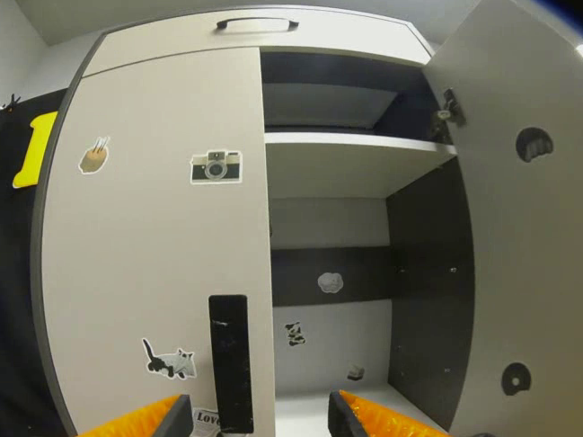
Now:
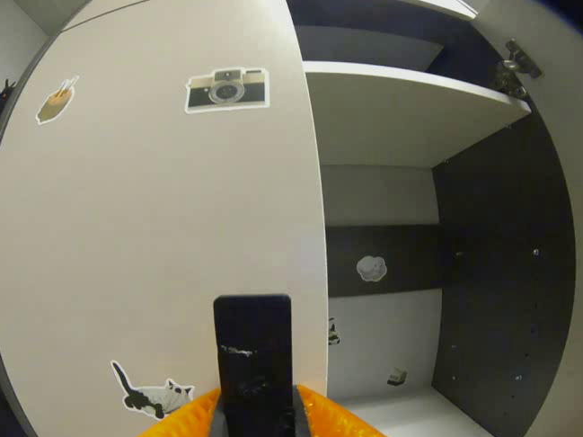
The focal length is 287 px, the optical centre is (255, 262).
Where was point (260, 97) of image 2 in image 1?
[236, 175]
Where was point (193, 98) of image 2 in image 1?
[195, 173]
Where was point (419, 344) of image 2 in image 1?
[374, 345]
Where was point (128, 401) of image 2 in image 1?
[150, 366]
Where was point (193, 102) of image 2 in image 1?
[195, 176]
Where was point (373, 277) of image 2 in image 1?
[331, 289]
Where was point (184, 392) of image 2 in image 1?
[188, 356]
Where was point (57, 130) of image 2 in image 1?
[98, 183]
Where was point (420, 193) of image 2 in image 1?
[376, 220]
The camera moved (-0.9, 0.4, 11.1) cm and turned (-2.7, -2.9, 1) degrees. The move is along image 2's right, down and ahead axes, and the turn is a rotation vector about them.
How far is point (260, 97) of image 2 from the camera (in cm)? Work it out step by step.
In image 1: (236, 175)
Lens distortion: too large to triangulate
Estimated depth ~ 14.0 cm
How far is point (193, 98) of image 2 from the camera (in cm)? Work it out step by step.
In image 1: (195, 173)
Lens distortion: too large to triangulate
Estimated depth ~ 14.4 cm
